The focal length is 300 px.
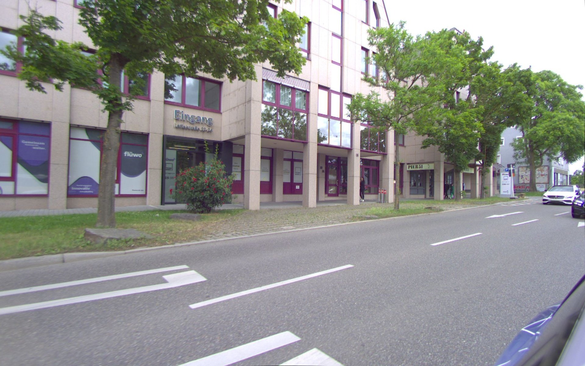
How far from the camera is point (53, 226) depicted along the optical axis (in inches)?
306

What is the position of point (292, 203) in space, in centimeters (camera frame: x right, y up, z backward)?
(26, -135, -1779)

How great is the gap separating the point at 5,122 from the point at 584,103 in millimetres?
49021

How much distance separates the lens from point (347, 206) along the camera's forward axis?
17.5m

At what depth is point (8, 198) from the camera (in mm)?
11860

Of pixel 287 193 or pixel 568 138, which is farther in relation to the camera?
pixel 568 138

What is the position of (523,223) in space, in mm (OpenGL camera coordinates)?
(8443, -1530, -10863)

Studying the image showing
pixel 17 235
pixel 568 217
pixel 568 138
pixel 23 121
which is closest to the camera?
pixel 17 235

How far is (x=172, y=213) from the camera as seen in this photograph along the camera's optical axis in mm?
10741

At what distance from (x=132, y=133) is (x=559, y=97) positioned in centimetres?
4385

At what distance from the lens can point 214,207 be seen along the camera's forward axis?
13898 millimetres

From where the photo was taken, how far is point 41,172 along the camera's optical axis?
1250cm

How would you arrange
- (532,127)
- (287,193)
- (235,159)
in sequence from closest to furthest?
(235,159) < (287,193) < (532,127)

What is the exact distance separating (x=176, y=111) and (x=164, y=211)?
624 centimetres

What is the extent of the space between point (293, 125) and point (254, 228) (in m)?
8.24

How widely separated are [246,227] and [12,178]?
1000 centimetres

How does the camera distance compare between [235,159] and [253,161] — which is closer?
[253,161]

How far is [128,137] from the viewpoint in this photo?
567 inches

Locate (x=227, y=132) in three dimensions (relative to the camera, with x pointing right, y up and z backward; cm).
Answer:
(-334, 245, -1644)

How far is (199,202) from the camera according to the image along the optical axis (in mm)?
11719

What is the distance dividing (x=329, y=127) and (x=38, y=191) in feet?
46.6

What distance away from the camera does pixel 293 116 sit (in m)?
16.1
